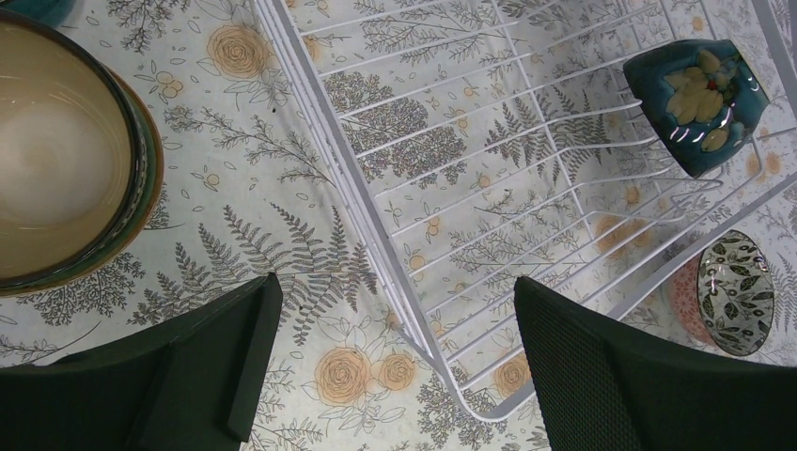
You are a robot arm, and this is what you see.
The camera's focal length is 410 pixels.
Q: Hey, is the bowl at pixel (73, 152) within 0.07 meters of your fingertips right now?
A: no
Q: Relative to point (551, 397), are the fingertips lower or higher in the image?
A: higher
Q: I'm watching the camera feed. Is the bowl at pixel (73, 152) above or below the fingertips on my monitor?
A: above
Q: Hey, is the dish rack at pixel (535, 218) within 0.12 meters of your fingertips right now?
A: no
